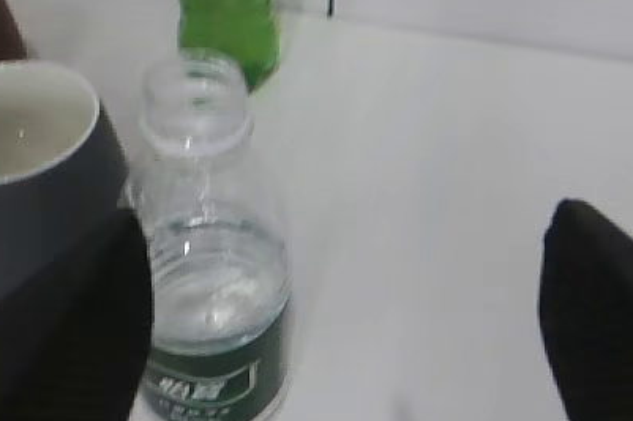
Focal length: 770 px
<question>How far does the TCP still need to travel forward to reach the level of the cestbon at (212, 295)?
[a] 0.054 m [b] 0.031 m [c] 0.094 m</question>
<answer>[c]</answer>
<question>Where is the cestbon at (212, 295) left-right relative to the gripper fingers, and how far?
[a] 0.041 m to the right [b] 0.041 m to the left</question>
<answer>[b]</answer>
